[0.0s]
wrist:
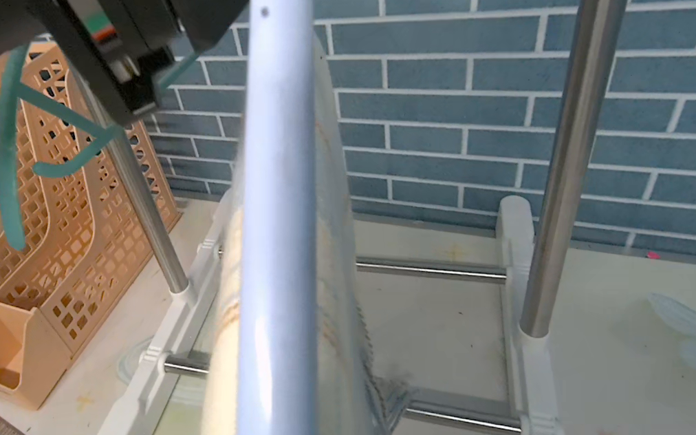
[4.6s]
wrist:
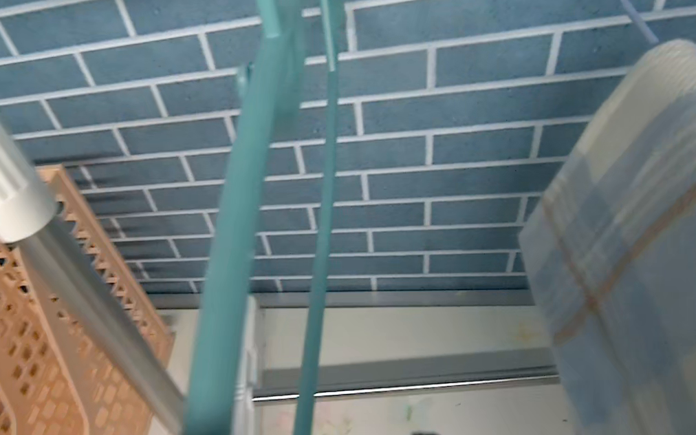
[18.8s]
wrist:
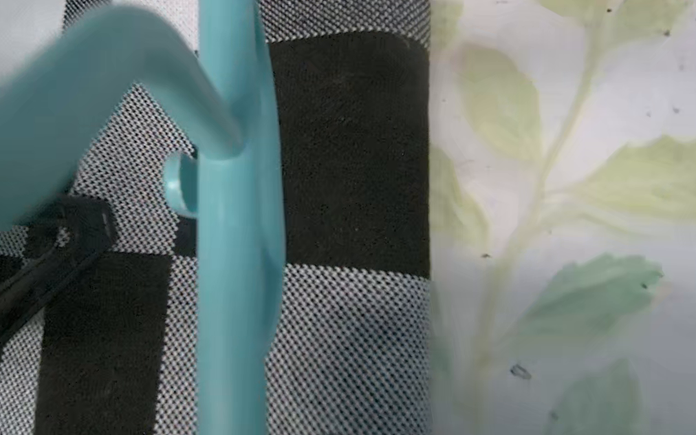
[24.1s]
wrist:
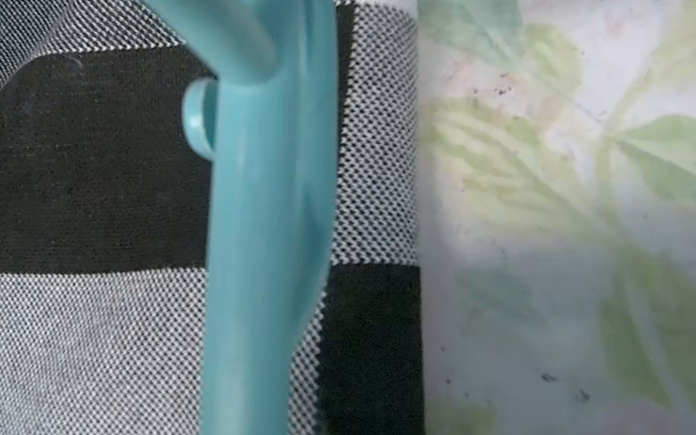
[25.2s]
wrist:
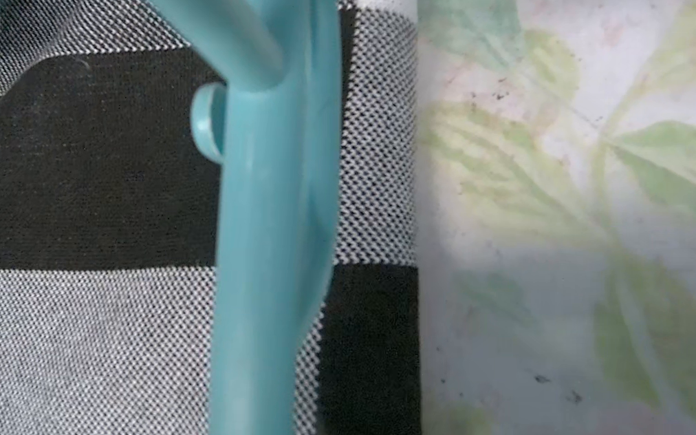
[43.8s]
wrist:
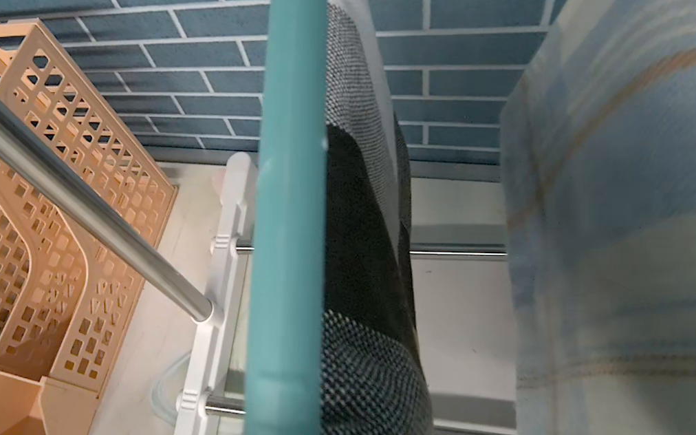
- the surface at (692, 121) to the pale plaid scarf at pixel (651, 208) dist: 3.0 centimetres.
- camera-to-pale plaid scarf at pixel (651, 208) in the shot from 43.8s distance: 19.2 centimetres.
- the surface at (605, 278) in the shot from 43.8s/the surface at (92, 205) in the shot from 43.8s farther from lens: The surface at (92, 205) in the shot from 43.8s.
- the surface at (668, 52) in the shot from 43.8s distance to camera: 20.0 centimetres.
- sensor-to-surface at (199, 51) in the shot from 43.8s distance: 48.2 centimetres.
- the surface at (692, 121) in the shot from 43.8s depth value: 18.6 centimetres.
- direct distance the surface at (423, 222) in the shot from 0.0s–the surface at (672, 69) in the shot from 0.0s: 30.2 centimetres.
